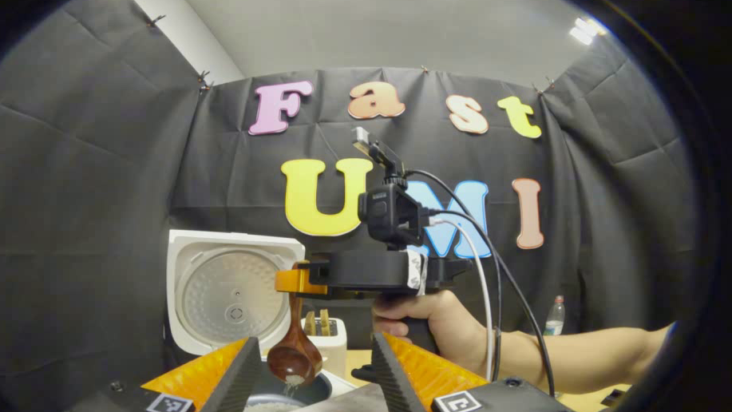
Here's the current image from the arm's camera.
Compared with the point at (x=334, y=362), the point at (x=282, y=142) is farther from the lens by 0.52 m.
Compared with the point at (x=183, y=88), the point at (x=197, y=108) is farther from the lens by 0.15 m.
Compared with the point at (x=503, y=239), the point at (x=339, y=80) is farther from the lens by 0.22 m.
